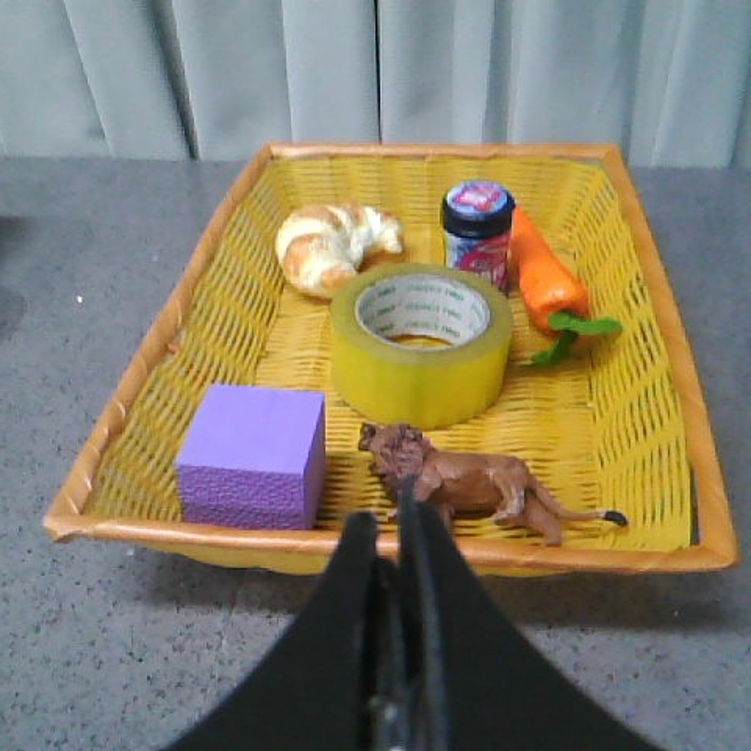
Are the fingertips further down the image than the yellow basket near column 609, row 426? yes
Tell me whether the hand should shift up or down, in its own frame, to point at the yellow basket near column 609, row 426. down
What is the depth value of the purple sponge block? 34.9 centimetres
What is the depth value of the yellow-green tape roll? 43.0 centimetres
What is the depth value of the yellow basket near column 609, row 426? 43.2 centimetres
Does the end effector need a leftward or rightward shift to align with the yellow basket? right
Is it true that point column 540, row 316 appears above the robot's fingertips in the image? yes
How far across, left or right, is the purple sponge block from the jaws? 6.3 centimetres to the left
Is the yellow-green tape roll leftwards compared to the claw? no
